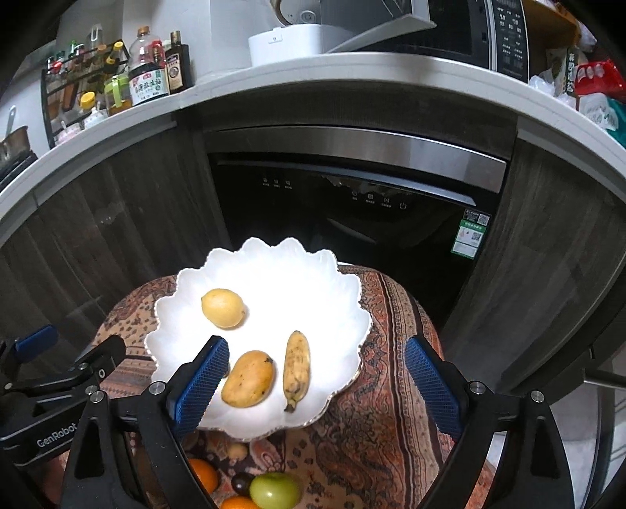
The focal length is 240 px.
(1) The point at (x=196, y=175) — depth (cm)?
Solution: 52.9 cm
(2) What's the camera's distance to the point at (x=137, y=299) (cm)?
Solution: 38.0 cm
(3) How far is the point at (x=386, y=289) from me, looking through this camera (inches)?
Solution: 14.7 in
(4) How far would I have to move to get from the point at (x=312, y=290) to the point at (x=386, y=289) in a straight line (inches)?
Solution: 4.8 in
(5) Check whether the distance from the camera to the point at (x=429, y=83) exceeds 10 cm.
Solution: yes
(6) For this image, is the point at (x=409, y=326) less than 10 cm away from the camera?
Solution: no
